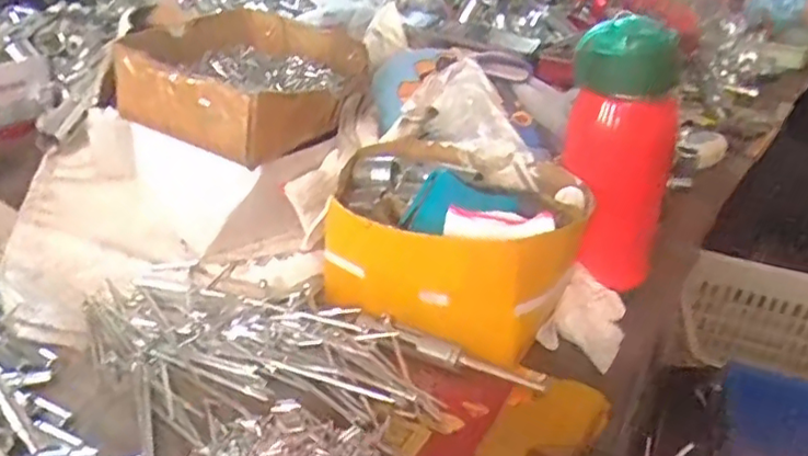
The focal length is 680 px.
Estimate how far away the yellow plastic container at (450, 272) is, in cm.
49.8
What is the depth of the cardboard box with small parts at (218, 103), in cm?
58.0
